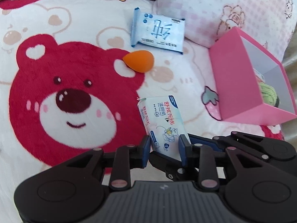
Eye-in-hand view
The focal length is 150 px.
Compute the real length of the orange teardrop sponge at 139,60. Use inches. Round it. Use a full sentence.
The longest visible dimension of the orange teardrop sponge at 139,60 is 2 inches.
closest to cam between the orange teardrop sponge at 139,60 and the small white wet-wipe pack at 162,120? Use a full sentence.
The nearer to the camera, of the orange teardrop sponge at 139,60 and the small white wet-wipe pack at 162,120, is the small white wet-wipe pack.
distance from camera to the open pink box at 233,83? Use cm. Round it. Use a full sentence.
Relative to the camera, the open pink box at 233,83 sits at a depth of 29 centimetres.
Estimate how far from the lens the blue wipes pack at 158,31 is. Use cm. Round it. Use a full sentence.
The blue wipes pack at 158,31 appears at a camera distance of 29 centimetres.
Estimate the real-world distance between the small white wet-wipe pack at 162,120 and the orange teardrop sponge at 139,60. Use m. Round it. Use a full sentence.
Going straight from the small white wet-wipe pack at 162,120 to the orange teardrop sponge at 139,60 covers 0.13 metres.
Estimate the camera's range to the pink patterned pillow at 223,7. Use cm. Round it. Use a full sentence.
The estimated depth of the pink patterned pillow at 223,7 from the camera is 32 centimetres.
